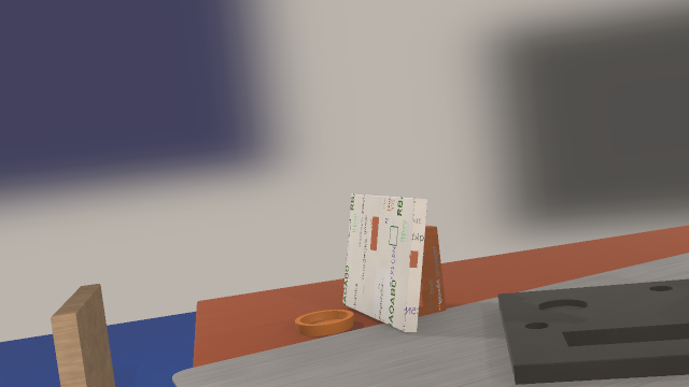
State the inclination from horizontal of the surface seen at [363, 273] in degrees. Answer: Approximately 78 deg
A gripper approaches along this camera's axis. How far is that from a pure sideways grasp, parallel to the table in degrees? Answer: Approximately 4 deg
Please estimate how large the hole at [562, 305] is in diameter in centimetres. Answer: Approximately 4 cm
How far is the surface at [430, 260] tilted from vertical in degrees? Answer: Approximately 0 deg
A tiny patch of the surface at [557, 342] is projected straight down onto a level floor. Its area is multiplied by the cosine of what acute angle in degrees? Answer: Approximately 1 deg
